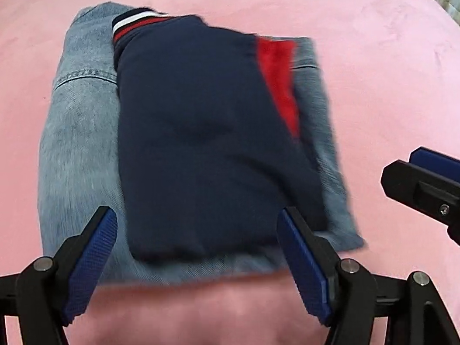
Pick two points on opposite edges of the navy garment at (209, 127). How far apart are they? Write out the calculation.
Real size: about 11.3 cm
Edge pixels: (117, 139), (283, 119)
Apparent size = sqrt((283 - 117)^2 + (139 - 119)^2) = 167 px
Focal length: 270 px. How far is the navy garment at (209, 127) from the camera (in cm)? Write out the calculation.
Distance = focal length * real size / apparent size = 270 * 11.3 / 167 = 18.3 cm
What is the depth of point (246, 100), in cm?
18.3
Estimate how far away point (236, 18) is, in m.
0.48
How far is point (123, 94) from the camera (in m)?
0.19
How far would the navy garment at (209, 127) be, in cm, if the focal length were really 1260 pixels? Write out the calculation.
Distance = focal length * real size / apparent size = 1260 * 11.3 / 167 = 85.3 cm
